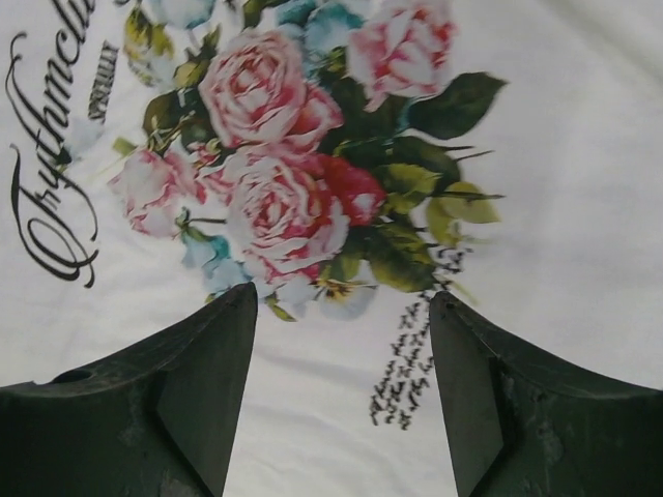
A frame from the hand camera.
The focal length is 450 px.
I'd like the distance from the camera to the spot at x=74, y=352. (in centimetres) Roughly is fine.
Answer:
28 centimetres.
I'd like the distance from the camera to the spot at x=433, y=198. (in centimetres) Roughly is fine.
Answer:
22 centimetres.
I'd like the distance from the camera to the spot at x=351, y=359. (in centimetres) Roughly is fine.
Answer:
25 centimetres.
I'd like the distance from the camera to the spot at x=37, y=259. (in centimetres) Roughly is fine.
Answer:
28 centimetres.
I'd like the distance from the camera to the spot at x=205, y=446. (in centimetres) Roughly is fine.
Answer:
10 centimetres.
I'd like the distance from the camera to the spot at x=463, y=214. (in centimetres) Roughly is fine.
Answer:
22 centimetres.
